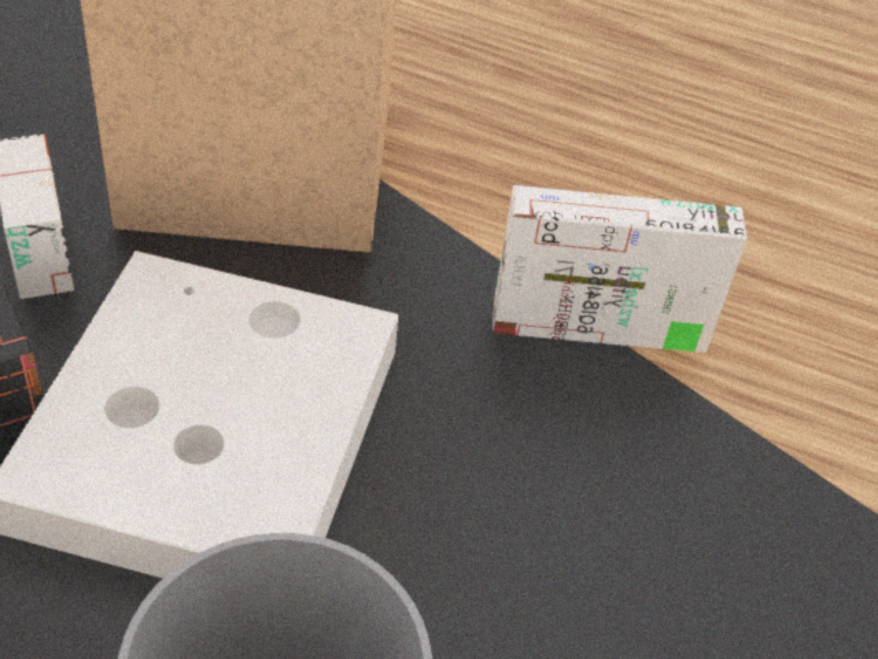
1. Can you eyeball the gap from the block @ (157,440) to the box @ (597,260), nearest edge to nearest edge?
about 4 cm
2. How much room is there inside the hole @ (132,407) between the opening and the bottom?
about 1 cm
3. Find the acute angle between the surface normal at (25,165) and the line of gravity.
about 0 degrees
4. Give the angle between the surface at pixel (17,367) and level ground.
about 90 degrees
